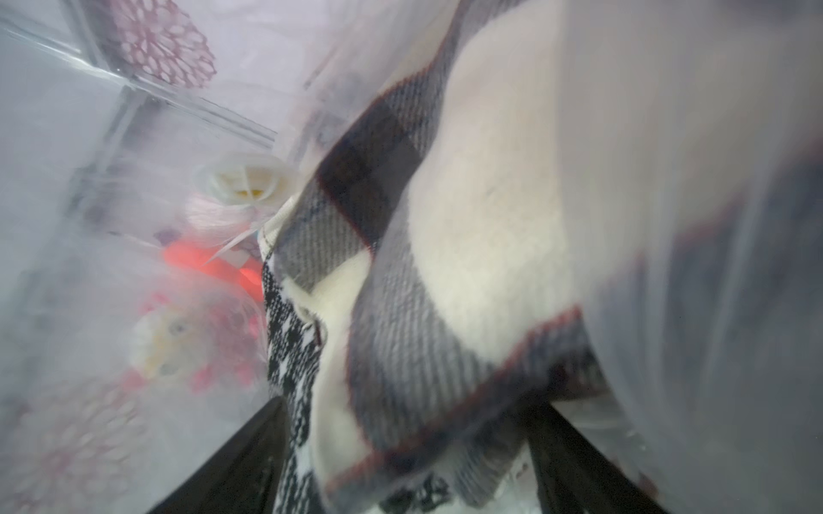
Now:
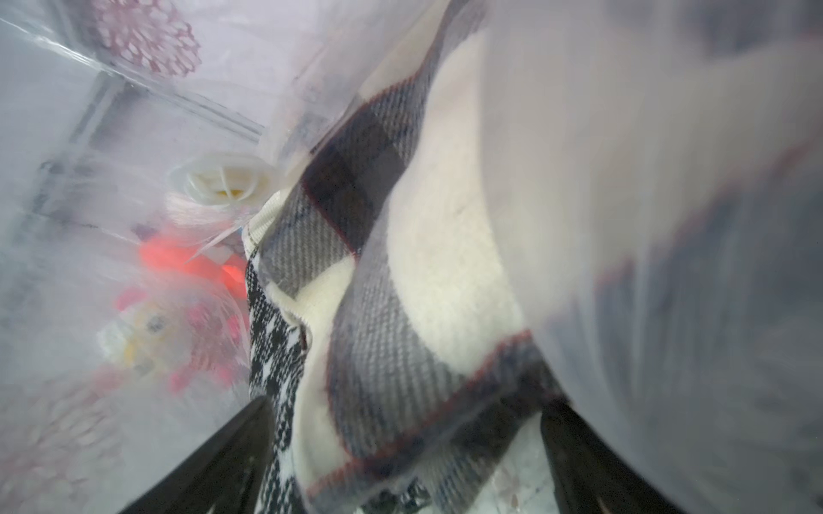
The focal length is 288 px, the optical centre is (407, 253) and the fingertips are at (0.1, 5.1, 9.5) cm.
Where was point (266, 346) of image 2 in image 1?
[282, 345]
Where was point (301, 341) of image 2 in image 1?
[316, 338]
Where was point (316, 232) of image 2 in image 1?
[331, 227]
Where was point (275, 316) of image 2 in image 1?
[291, 316]
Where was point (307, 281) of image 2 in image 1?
[322, 276]
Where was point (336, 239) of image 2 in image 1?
[351, 233]
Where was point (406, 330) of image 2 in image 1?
[431, 317]
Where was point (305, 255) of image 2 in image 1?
[320, 250]
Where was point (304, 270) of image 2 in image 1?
[319, 265]
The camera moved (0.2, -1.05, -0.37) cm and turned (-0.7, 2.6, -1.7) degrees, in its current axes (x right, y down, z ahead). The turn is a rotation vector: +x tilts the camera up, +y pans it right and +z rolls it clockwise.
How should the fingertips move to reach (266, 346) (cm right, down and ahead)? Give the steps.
Same point in image 1: (282, 345)
Lens distortion: small
Corrected for the turn = (282, 345) rotated by (0.7, -2.6, 1.7) degrees = (264, 339)
Parallax in y = 339 − 346 = -7 px, too small to triangulate
Depth by eye ≈ 26.4 cm
Right of the camera ≈ -12.9 cm
Down from the camera ≈ 8.0 cm
From the fingertips = (right, down, depth) − fingertips = (-12.9, 8.0, 26.4) − (0.1, 5.1, 9.5) = (-13.0, 2.9, 16.9) cm
Would the fingertips close on that exact spot? no
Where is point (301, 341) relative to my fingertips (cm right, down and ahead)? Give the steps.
Same point in image 1: (316, 338)
Lens distortion: small
Corrected for the turn = (316, 338) rotated by (0.7, -2.6, 1.7) degrees = (299, 333)
Parallax in y = 333 − 341 = -8 px, too small to triangulate
Depth by eye ≈ 22.4 cm
Right of the camera ≈ -8.2 cm
Down from the camera ≈ 6.4 cm
From the fingertips = (right, down, depth) − fingertips = (-8.2, 6.4, 22.4) − (0.1, 5.1, 9.5) = (-8.3, 1.3, 12.9) cm
Would the fingertips close on that exact spot? no
